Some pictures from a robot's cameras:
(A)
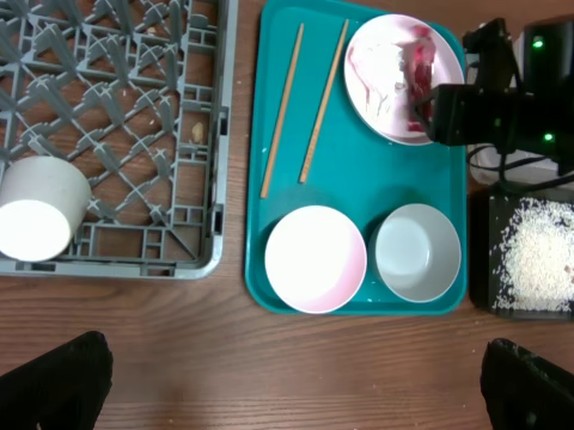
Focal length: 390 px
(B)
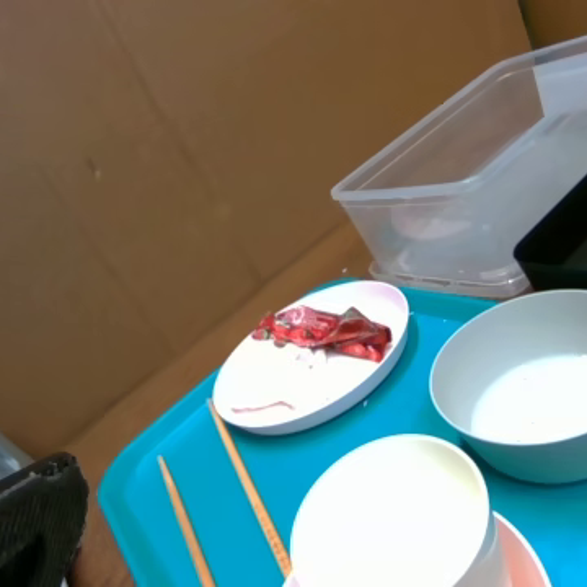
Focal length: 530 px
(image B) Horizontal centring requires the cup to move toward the left.
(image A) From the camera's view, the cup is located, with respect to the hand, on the left.
